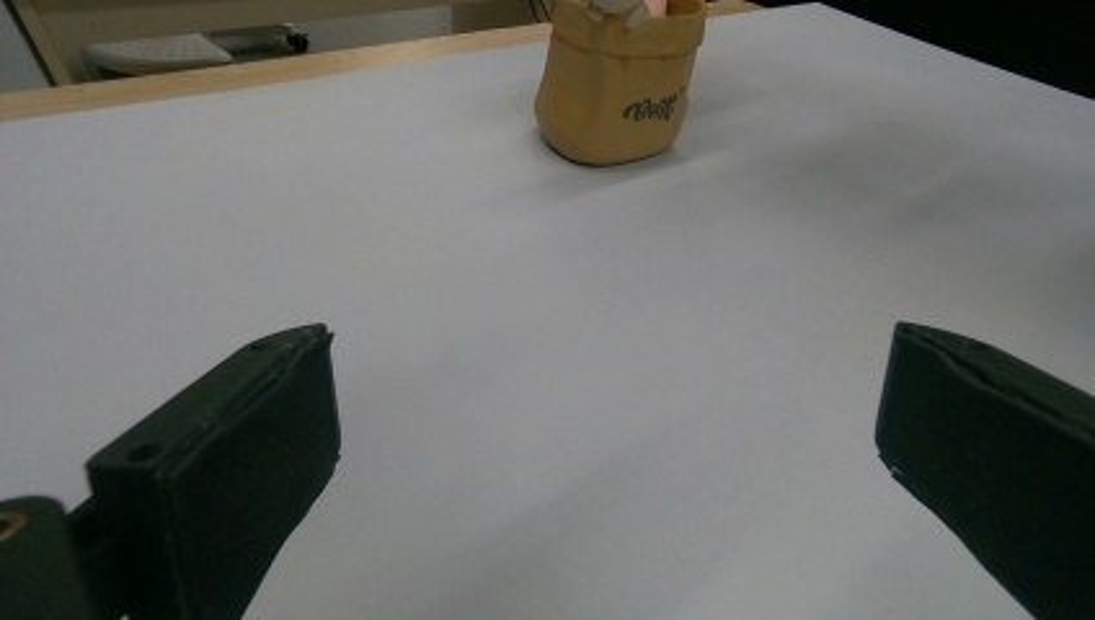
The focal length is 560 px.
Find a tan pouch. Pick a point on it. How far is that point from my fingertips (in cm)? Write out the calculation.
Where the fingertips would meet: pixel (595, 347), depth ≈ 11.4 cm
Tan pouch: pixel (618, 71), depth ≈ 27.3 cm
Ahead = object depth - fingertip depth = 27.3 - 11.4 = 15.9 cm
Right of the fingertips ≈ 2.5 cm
Down from the fingertips ≈ -12.4 cm
Total distance = √(ahead² + right² + down²) = √(15.9² + 2.5² + (-12.4)²) = 20.3 cm
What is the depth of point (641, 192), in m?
0.295
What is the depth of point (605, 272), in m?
0.244
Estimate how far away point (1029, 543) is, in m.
0.067
